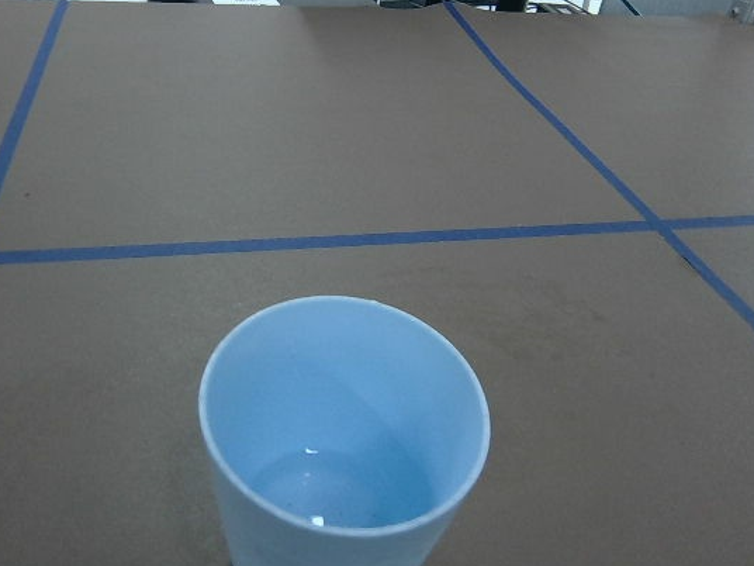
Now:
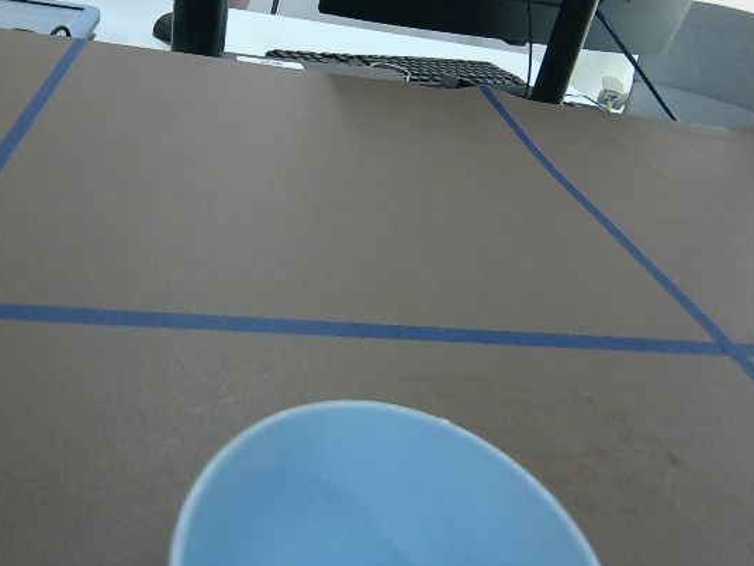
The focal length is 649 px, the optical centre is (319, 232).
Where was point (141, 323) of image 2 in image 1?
[161, 253]
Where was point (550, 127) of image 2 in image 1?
[511, 37]
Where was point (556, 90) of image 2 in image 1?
out of view
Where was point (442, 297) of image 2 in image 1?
[409, 206]
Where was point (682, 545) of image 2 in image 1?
[598, 377]
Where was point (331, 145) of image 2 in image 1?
[306, 79]
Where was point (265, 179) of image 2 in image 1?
[249, 119]
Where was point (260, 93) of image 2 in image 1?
[237, 35]
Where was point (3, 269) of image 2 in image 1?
[41, 222]
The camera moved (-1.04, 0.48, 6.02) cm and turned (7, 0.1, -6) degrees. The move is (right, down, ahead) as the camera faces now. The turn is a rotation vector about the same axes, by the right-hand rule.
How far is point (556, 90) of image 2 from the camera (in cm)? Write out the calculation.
Match in image 1: out of view, so can't triangulate
Depth ≈ 75.6 cm
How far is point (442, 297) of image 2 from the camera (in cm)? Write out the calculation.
Match in image 1: (409, 206)
Lens distortion: small
Without the rotation = (409, 206) rotated by (-7, -0.1, 6) degrees = (406, 295)
Disparity in x = 406 − 442 = -36 px
Pixels from centre = 406 − 319 = 87 px
Depth = (focal length × move right − pixels from centre × move ahead) / disparity = (649 × (-1.04) − 87 × 6.02) / (-36) = (-674.96 − 523.74) / (-36) = -1198.7 / (-36) = 33.3 cm
